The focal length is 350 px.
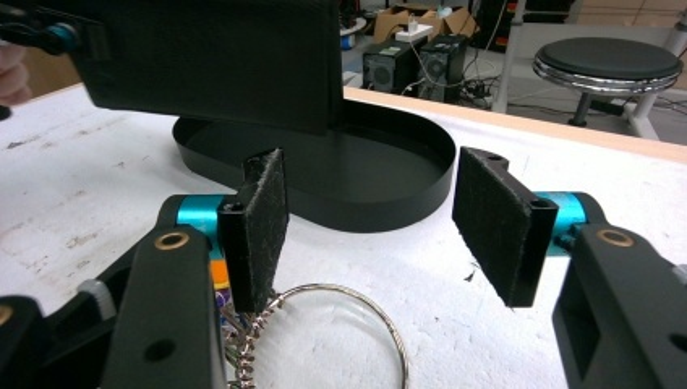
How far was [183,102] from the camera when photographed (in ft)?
0.823

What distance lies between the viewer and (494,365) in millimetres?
182

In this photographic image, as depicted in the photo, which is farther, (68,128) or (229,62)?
(68,128)

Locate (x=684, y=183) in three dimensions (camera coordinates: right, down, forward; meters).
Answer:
(0.282, -0.008, 0.290)

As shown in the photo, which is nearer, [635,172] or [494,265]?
[494,265]

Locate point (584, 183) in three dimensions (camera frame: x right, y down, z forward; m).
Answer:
(0.205, -0.009, 0.298)

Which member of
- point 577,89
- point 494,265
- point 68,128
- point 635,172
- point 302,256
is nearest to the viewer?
point 494,265

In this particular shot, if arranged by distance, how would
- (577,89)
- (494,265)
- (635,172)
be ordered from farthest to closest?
(577,89) → (635,172) → (494,265)

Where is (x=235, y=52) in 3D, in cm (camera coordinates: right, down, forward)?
(-6.7, -8.8, 21.9)

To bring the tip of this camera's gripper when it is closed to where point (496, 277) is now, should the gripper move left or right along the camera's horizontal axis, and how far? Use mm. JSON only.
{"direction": "right", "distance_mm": 30}

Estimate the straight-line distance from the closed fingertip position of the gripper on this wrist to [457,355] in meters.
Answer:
0.122

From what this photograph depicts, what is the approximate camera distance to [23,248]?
276mm

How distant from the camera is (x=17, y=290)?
9.52 inches

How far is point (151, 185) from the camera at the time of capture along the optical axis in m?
0.334

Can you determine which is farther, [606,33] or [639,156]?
[606,33]

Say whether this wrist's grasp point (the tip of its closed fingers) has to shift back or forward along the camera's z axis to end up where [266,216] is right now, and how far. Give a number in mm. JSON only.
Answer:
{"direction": "back", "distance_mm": 20}

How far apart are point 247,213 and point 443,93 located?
68.36 inches

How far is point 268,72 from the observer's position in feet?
0.720

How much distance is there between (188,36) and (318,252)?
16.6 cm

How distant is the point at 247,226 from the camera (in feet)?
0.254

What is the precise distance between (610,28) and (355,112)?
1.572 metres

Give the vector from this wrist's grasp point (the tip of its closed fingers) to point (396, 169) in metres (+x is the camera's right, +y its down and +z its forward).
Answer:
(0.040, -0.029, 0.215)

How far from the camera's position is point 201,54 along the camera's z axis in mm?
226

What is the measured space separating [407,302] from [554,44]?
105.0 cm

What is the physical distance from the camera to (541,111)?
1.763 m

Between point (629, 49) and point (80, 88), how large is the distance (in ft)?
4.034

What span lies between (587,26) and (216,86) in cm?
170.7
